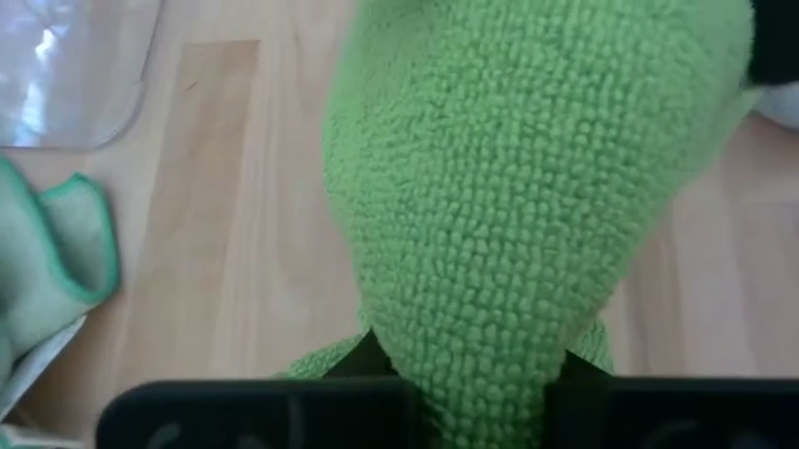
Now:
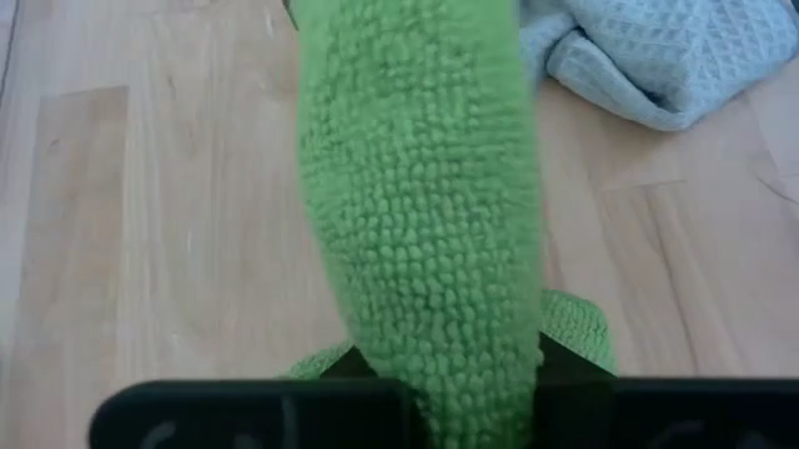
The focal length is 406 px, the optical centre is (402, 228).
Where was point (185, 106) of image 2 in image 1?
[309, 66]
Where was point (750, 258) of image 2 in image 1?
out of view
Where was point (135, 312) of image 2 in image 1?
[242, 256]
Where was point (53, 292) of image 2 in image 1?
[174, 225]
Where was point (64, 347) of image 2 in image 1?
[178, 277]
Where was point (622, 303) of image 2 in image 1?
[750, 332]
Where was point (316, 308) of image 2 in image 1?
hidden
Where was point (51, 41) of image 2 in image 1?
out of view
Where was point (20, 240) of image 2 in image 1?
[152, 174]
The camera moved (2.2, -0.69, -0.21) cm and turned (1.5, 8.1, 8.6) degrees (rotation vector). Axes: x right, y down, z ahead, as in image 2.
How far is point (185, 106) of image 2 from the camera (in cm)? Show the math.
Match in image 1: (309, 66)
Lens distortion: small
With the camera's turn undone = (309, 66) rotated by (-1.5, -8.1, -8.6) degrees = (224, 91)
Parallax in x = 224 - 185 = 39 px
Pixels from centre = 224 - 402 = -178 px
Depth = (focal length × move right - pixels from centre × move ahead) / parallax = (406 × 2.2 - (-178) × (-0.21)) / 39 = (893.2 - 37.38) / 39 = 855.82 / 39 = 21.9 cm
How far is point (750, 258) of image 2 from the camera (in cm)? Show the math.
Match in image 1: out of view, so can't triangulate
Depth by eye ≈ 18.1 cm
